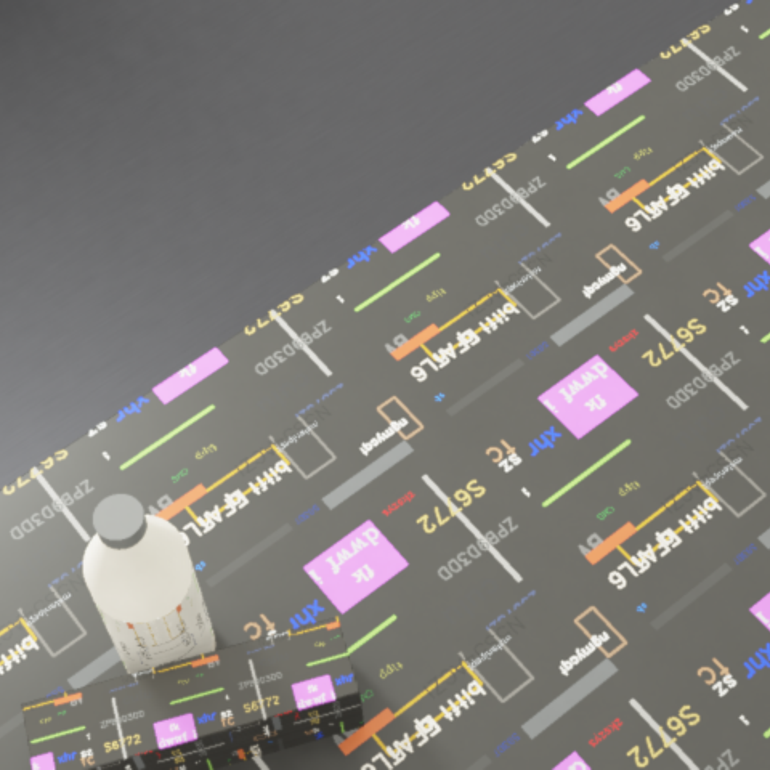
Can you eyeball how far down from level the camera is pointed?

59 degrees

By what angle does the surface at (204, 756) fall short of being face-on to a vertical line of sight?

90 degrees

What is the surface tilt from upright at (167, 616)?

0 degrees

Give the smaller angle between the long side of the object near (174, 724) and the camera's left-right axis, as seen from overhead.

16 degrees

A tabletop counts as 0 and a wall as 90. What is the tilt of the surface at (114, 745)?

0 degrees

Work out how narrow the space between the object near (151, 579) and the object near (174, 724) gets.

6 mm

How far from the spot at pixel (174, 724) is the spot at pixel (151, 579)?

108 mm

